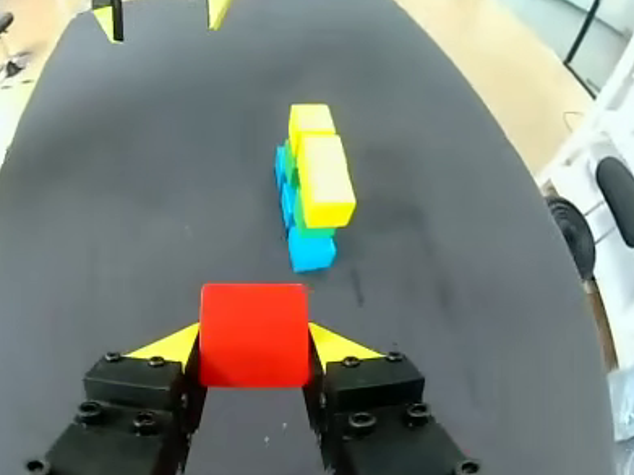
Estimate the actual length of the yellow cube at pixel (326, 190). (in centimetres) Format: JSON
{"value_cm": 6.9}
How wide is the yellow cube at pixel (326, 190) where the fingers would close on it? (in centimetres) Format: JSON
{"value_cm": 3.3}
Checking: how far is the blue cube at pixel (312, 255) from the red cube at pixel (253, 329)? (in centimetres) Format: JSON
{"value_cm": 18.1}
